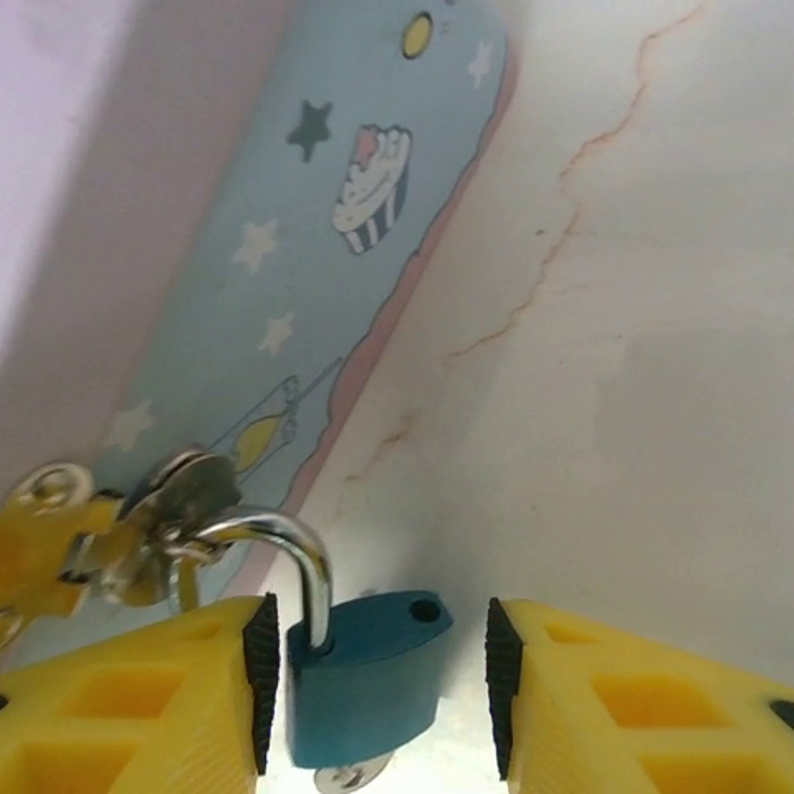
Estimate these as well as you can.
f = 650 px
<question>From the tips of the fingers, how far is it to the shackle seen at [291, 543]? Give it in centimetres. Roughly is fine.</question>
<answer>Approximately 2 cm.</answer>
